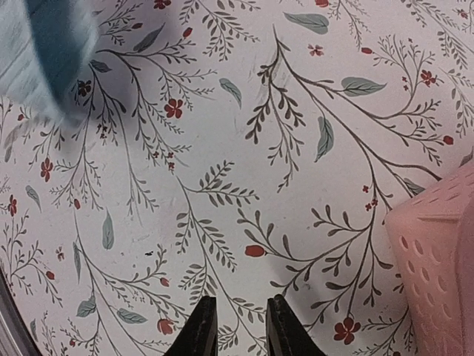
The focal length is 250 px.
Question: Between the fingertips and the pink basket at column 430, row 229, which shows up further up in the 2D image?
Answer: the pink basket at column 430, row 229

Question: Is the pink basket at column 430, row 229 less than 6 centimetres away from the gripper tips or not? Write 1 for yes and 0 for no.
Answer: 0

